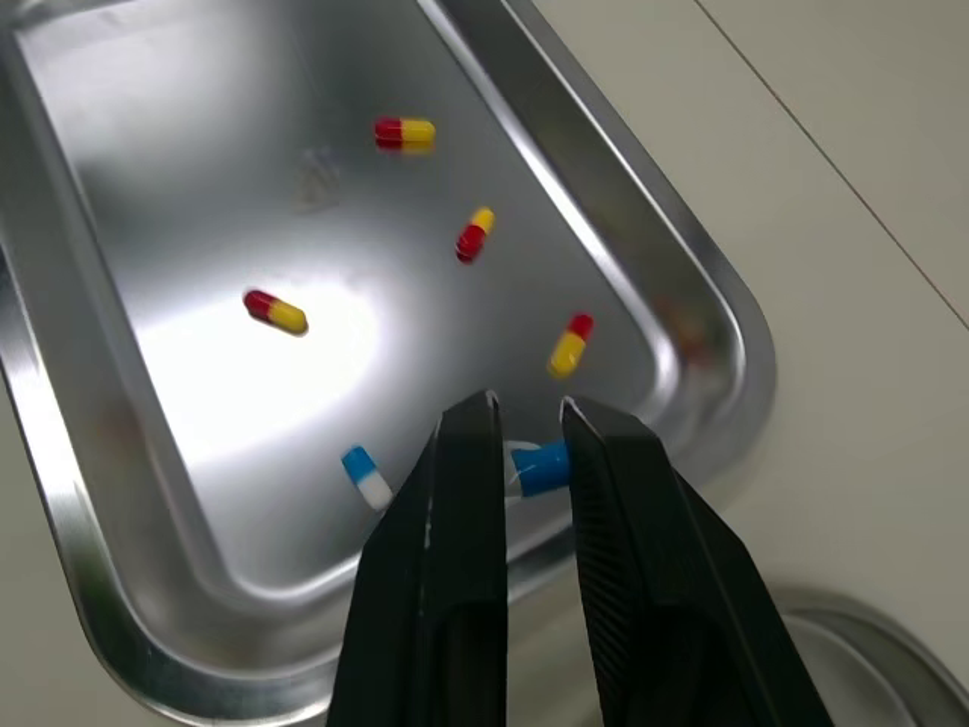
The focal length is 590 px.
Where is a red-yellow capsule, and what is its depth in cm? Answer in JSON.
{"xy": [264, 306], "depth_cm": 19.4}
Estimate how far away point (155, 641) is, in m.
0.142
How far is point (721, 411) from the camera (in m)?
0.188
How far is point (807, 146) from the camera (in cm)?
26.5
